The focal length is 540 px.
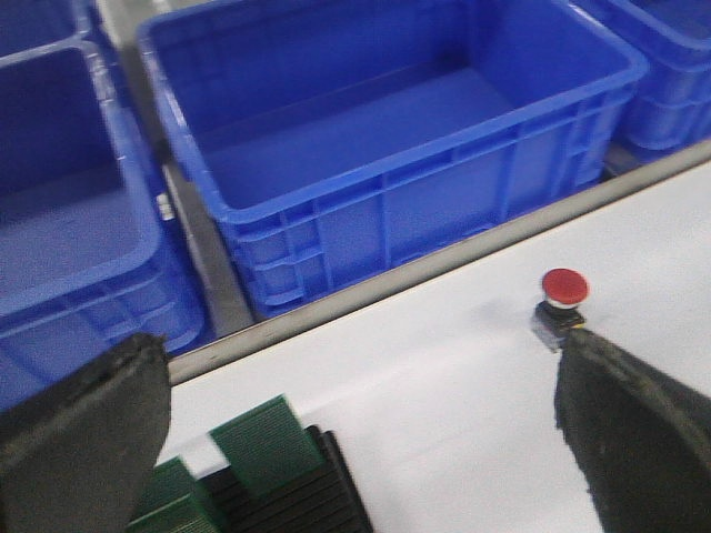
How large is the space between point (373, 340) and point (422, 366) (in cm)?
5.6

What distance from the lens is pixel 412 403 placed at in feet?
1.59

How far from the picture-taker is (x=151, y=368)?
0.299ft

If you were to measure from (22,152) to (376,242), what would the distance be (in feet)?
1.39

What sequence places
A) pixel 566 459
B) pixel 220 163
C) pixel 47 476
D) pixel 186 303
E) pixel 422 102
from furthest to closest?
pixel 422 102 > pixel 220 163 > pixel 186 303 > pixel 566 459 > pixel 47 476

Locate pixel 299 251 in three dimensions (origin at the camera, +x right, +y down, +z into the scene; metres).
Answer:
(-0.050, 0.009, 0.480)

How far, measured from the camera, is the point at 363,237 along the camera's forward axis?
1.658ft

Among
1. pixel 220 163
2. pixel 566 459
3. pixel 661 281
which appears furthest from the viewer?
pixel 220 163

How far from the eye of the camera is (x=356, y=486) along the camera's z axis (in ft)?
1.44

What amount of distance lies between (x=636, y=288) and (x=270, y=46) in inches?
19.09

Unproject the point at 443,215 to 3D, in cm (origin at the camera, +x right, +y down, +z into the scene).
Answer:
(8.6, -2.5, 53.7)

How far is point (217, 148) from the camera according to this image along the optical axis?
26.94 inches

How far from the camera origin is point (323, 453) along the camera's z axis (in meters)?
0.43

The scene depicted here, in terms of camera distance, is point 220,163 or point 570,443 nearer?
point 570,443

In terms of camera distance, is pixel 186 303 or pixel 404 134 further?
pixel 404 134

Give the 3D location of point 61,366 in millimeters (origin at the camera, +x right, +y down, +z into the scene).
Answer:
(-248, 105, 462)

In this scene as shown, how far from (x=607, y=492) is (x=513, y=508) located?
37.5cm

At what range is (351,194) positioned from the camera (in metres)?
0.45

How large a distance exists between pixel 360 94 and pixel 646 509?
0.70 metres

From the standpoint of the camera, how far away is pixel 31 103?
0.59m

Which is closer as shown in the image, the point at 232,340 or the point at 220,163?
the point at 232,340

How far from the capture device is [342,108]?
72.2 centimetres

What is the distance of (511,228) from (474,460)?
0.818 ft
